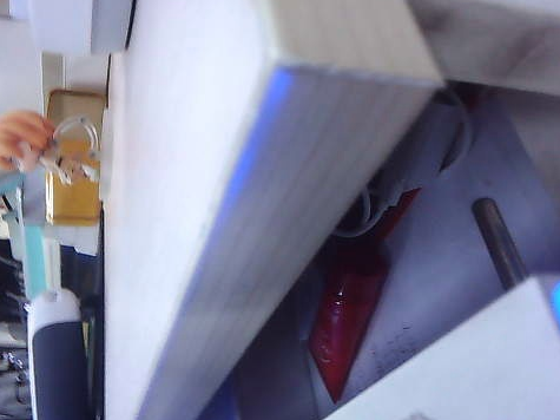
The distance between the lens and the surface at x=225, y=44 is 8 centimetres.
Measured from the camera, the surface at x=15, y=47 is 53 centimetres away.
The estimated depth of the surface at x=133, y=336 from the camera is 20 centimetres.
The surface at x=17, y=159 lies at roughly 43 centimetres from the camera.
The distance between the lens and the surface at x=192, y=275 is 10 centimetres.
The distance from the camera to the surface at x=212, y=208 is 9 centimetres.
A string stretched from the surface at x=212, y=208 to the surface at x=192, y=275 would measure 2 centimetres.
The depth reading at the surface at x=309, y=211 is 9 centimetres.
